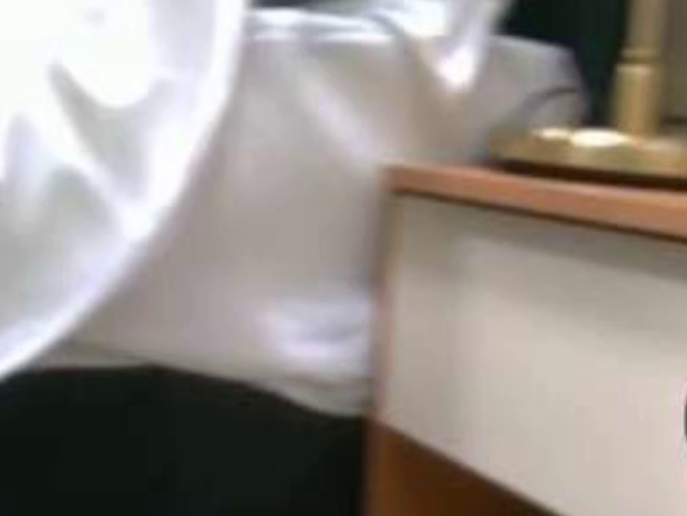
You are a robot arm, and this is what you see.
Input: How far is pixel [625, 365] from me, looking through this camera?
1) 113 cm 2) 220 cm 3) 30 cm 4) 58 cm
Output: 4
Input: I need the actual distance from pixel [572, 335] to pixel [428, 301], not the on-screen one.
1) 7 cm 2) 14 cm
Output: 2
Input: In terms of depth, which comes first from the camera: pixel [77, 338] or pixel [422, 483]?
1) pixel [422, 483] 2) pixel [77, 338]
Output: 2
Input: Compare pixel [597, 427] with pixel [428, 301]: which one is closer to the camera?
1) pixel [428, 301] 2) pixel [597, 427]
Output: 2
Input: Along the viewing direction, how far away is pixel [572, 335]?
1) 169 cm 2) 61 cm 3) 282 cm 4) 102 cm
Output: 2
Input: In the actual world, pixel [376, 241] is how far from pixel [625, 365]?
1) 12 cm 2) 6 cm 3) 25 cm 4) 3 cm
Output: 3
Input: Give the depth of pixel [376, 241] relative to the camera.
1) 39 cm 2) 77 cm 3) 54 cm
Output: 2
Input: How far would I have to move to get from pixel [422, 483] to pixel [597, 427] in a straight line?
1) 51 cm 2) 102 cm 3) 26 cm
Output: 3
